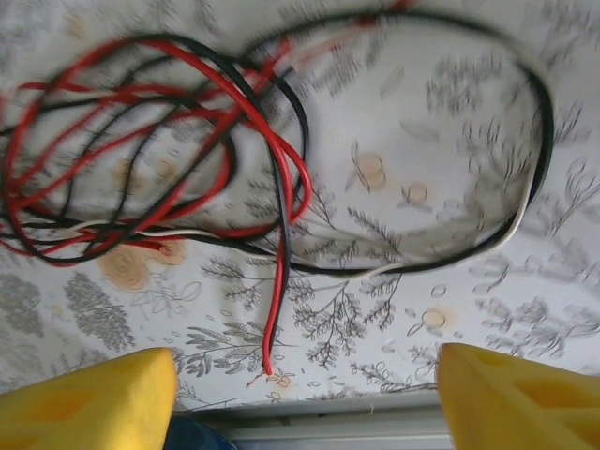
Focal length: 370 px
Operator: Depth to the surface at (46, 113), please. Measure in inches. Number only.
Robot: 7.6
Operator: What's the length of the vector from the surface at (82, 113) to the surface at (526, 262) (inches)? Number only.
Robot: 8.2
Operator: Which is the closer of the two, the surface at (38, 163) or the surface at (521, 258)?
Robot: surface at (521, 258)
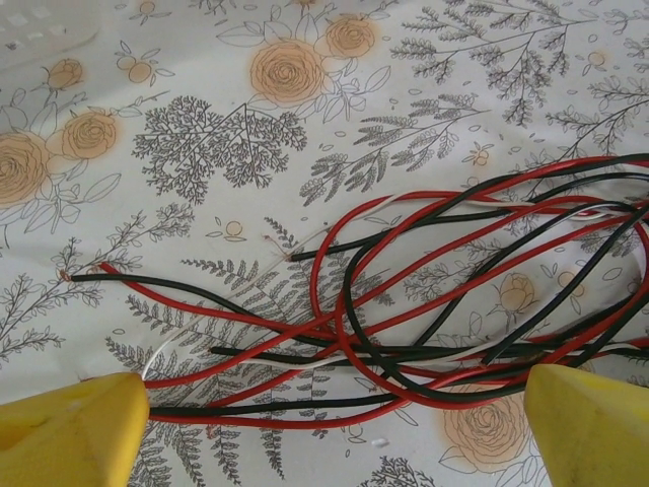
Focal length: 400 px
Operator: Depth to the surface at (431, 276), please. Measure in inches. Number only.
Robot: 7.3
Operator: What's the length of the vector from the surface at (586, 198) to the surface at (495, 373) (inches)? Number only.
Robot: 3.8
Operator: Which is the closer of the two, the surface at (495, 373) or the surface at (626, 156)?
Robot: surface at (495, 373)
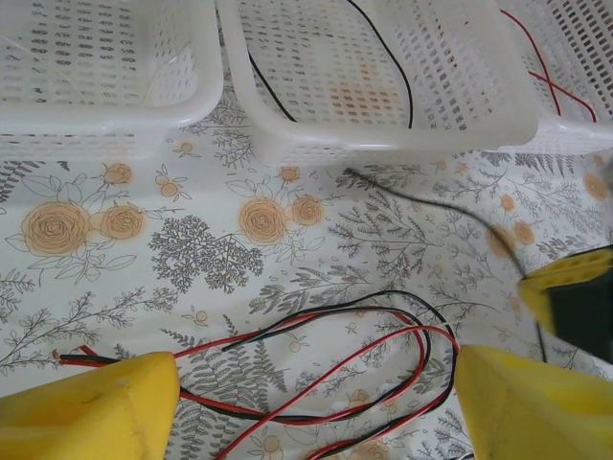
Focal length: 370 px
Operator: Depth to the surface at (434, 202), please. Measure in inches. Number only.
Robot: 15.2
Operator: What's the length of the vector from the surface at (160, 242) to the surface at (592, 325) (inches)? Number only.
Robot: 11.4
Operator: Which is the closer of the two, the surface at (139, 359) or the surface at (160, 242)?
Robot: surface at (139, 359)
